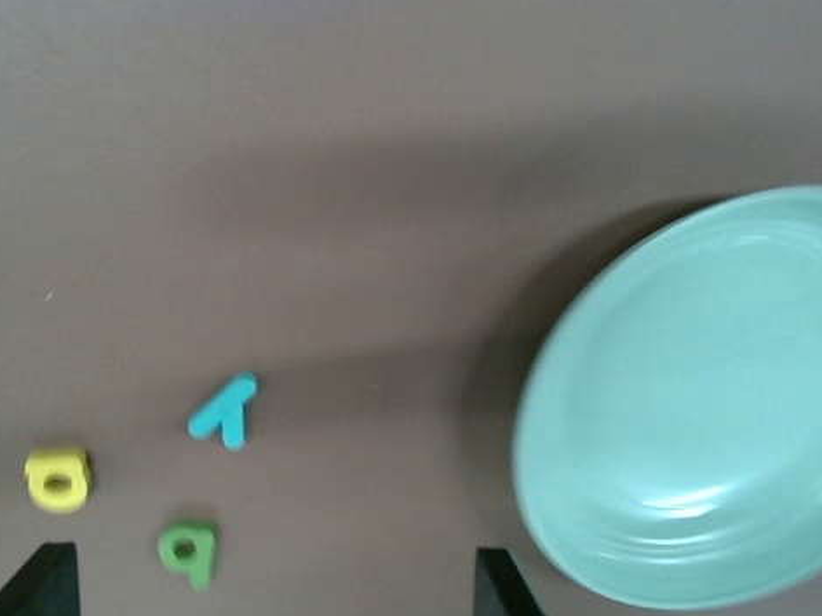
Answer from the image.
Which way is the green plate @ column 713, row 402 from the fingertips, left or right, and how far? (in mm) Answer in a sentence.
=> Measured sideways from the fingers, the position of the green plate @ column 713, row 402 is 186 mm right.
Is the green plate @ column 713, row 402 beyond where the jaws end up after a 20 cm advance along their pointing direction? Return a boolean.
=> false
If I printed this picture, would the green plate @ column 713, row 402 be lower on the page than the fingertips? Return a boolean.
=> False.
